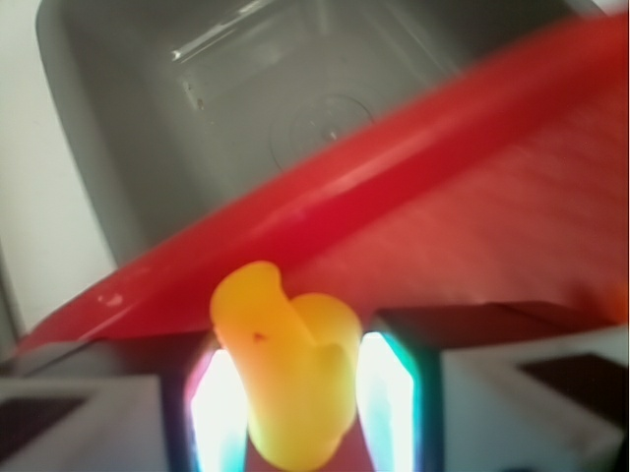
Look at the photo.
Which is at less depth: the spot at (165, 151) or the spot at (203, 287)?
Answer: The spot at (203, 287).
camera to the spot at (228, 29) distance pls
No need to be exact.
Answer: 161mm.
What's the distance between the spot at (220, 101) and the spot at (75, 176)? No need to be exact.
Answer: 80mm.
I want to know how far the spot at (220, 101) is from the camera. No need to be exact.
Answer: 156mm.
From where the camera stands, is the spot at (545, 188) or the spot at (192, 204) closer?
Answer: The spot at (545, 188).
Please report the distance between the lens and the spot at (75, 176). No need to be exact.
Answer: 101mm.
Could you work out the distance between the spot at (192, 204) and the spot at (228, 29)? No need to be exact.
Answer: 98mm.
